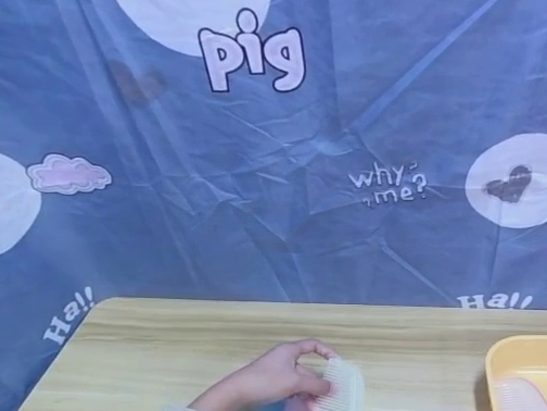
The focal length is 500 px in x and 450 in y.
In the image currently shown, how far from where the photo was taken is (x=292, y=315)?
691 millimetres

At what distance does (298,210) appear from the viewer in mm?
612

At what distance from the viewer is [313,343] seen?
54.0cm

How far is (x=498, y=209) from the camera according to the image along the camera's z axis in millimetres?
551

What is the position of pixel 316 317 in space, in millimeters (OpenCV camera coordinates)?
(59, 172, 678)

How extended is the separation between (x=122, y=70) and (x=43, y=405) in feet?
1.423

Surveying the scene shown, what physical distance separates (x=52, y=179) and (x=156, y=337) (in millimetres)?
247

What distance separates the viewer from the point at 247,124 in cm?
55.2

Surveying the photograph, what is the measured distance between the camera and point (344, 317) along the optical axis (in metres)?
0.672

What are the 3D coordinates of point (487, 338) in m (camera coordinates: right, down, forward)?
(0.274, 0.189, 0.598)

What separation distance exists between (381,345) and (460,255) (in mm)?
163

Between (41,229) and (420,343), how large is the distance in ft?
1.620

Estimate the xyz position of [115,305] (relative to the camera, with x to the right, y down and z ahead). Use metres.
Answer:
(-0.223, 0.161, 0.749)

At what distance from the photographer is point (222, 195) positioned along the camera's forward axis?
0.615 meters

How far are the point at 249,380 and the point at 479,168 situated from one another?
0.342 metres

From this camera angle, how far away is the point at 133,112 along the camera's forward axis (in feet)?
1.848

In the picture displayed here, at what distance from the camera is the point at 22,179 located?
2.078ft
